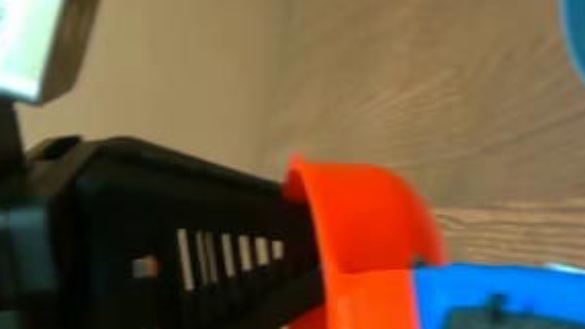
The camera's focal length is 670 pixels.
the spot at pixel (x=193, y=311) z distance from camera - 17.7 centimeters.
the spot at pixel (x=146, y=199) camera distance - 16.5 centimeters.
depth to the spot at pixel (x=534, y=50) - 49.0 centimeters.
measured depth of the spot at pixel (x=203, y=193) - 17.6 centimeters.
the spot at pixel (x=461, y=256) observed depth - 51.6 centimeters.
closer to camera (the spot at pixel (x=281, y=62) vs the spot at pixel (x=158, y=295)) - The spot at pixel (x=158, y=295).
the spot at pixel (x=158, y=295) to the spot at pixel (x=281, y=62) dist - 87.3 centimeters.
